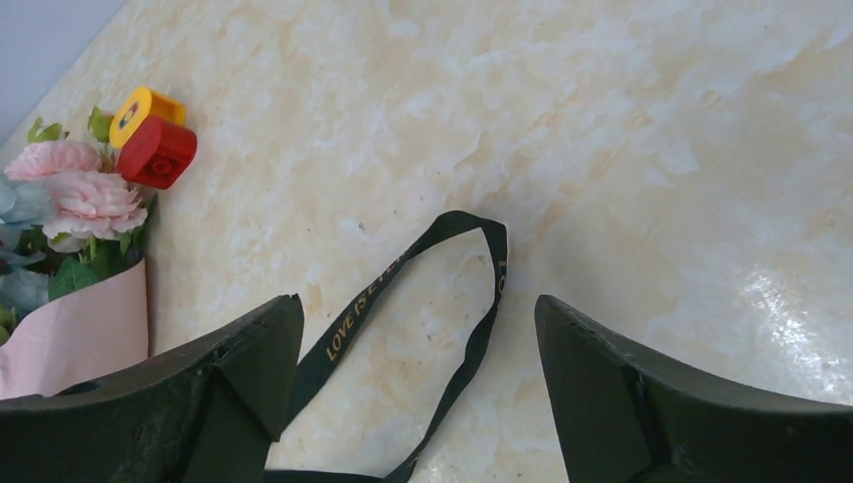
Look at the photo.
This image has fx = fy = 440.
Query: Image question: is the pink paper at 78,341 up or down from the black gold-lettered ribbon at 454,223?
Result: down
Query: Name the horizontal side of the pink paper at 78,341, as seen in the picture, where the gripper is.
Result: right
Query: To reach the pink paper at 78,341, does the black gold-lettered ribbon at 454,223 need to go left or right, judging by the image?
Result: left
